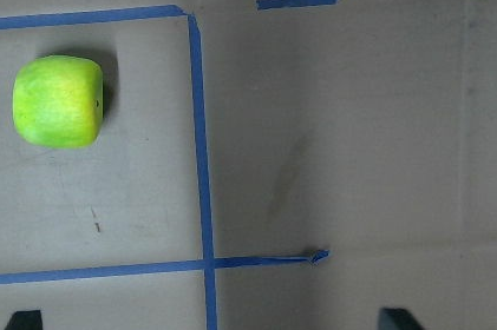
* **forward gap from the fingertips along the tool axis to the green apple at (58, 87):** 26.2 centimetres
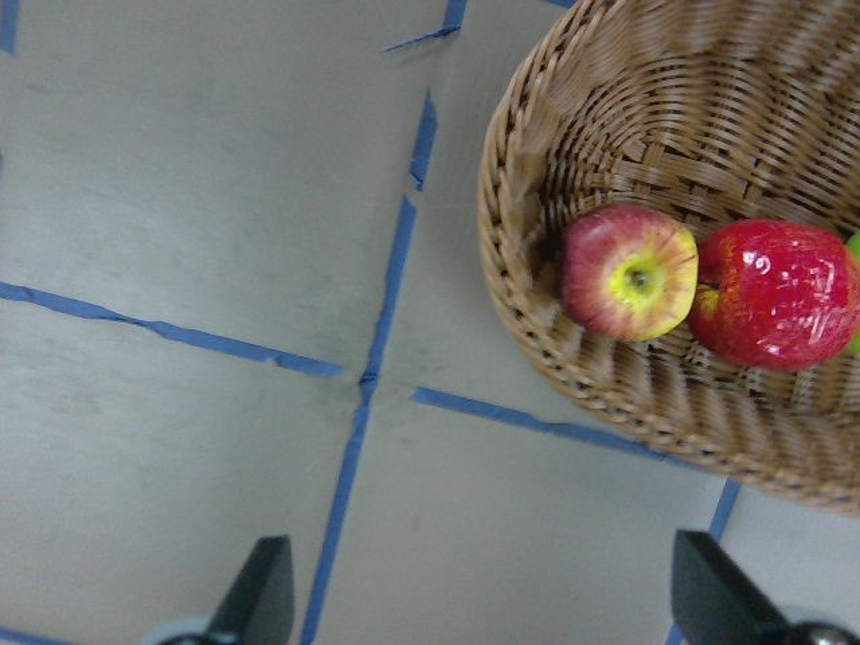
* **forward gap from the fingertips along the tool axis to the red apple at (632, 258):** 13.5 centimetres
